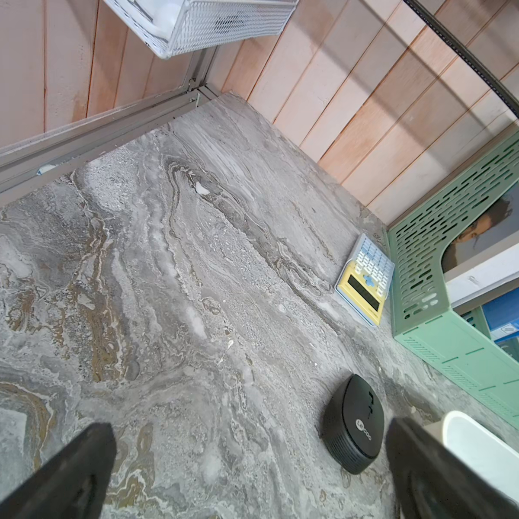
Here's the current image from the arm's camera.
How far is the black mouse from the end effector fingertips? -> 0.224 m
